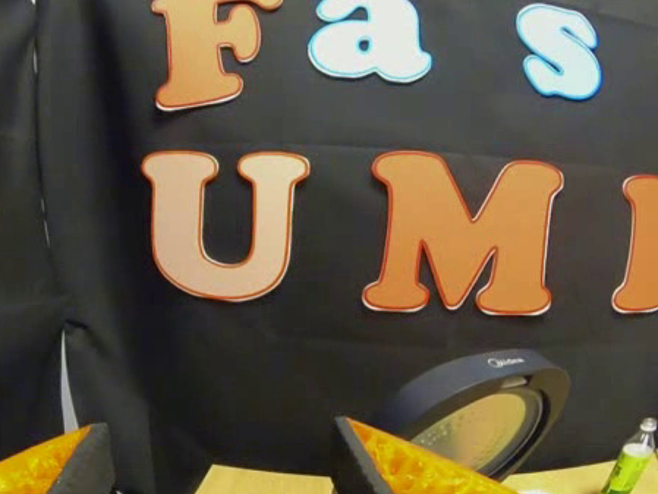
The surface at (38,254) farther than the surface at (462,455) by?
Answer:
Approx. 0.407 m.
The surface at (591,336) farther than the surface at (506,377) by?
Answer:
Approx. 0.496 m.
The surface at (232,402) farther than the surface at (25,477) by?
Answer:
Approx. 0.819 m.
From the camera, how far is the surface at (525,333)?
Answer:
Approx. 0.850 m.
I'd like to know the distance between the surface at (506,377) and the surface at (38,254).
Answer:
Approx. 0.901 m.
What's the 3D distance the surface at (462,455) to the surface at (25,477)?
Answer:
Approx. 0.446 m.
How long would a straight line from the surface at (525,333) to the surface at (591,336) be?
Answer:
Approx. 0.166 m.
